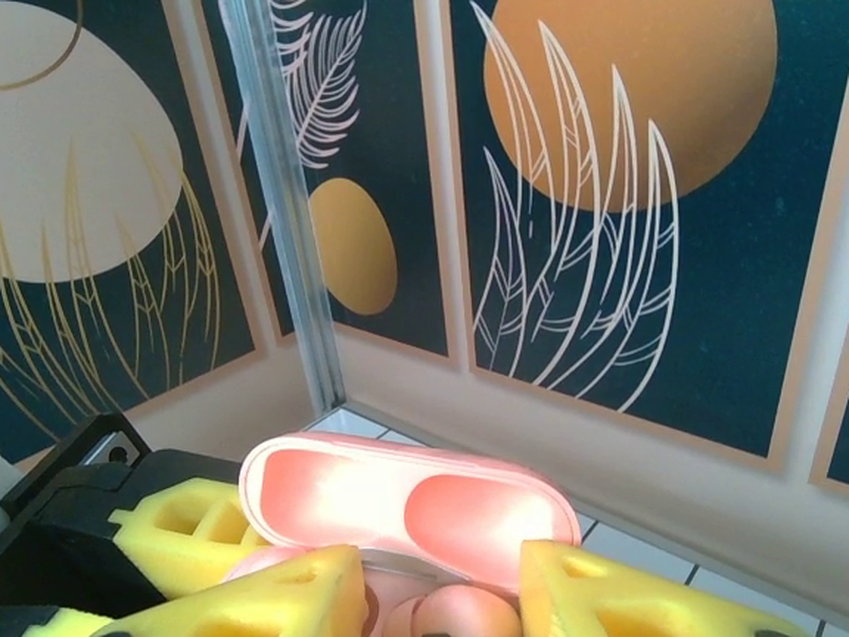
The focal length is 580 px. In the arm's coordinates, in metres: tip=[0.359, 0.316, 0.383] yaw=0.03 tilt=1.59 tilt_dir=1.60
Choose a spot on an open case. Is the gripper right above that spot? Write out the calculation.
Open case: at (406, 509)
Going straight down, the gripper lands at: (440, 577)
Offset right in the image ~ -0.005 m
Offset up in the image ~ 0.009 m
Image right, in the arm's axes = (cos(yaw), sin(yaw)) = (cos(0.03), sin(0.03)) = (1.000, 0.030)
Image up, in the arm's axes = (-sin(yaw), cos(yaw)) = (-0.030, 1.000)
Move = offset right * image right + offset up * image up = -0.005 * (1.000, 0.030) + 0.009 * (-0.030, 1.000) = (-0.005, 0.009) m
New position = tip + move = (0.359, 0.316) + (-0.005, 0.009) = (0.354, 0.325) m
Length of the move = sqrt((-0.005)**2 + 0.009**2) = 0.010 m
Lined up (within 0.02 m)? 0.010 < 0.02, so yes
